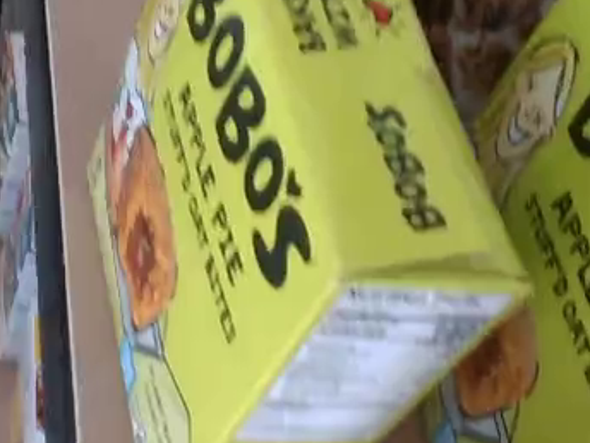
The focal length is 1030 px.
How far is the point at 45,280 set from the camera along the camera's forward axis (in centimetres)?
41.5

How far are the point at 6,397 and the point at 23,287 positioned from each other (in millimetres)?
147

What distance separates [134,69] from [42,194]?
0.118 metres

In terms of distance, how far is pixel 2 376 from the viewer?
1.036 metres

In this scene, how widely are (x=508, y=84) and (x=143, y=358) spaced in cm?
14.7

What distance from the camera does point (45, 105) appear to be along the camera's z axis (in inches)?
17.92

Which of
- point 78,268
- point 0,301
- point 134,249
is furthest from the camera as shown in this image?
point 0,301

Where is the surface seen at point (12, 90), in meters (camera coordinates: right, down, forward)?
(-0.281, -0.131, 1.025)

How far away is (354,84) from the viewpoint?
0.242 meters

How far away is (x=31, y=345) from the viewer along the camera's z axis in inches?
34.64

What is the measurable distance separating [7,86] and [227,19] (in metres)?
0.822

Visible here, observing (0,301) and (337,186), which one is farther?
(0,301)

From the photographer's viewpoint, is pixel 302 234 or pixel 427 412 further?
pixel 427 412

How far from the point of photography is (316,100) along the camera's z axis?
0.774ft

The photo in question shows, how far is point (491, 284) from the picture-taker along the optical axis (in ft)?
0.732

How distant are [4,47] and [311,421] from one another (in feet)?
3.029

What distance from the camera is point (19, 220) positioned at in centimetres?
99.6

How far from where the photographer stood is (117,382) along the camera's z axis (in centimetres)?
34.6

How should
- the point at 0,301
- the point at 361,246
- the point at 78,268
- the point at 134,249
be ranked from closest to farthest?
the point at 361,246 < the point at 134,249 < the point at 78,268 < the point at 0,301

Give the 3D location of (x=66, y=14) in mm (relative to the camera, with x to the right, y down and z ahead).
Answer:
(-100, -90, 455)

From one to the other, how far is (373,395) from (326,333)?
3.8 cm

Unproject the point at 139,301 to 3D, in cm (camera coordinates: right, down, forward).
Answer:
(-4.9, 2.5, 32.1)

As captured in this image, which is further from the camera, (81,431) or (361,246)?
(81,431)
